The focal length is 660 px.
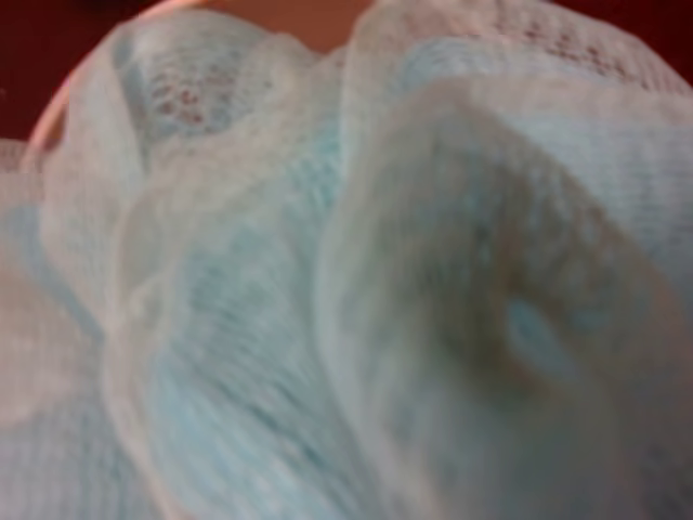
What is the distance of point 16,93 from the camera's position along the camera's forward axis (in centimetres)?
22.1

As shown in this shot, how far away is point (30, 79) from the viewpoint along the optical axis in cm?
22.0

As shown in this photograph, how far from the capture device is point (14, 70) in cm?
21.9

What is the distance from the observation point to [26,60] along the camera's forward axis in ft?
0.716

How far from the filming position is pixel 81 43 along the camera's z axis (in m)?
0.214

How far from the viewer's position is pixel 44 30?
215mm

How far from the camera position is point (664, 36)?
20.0 cm
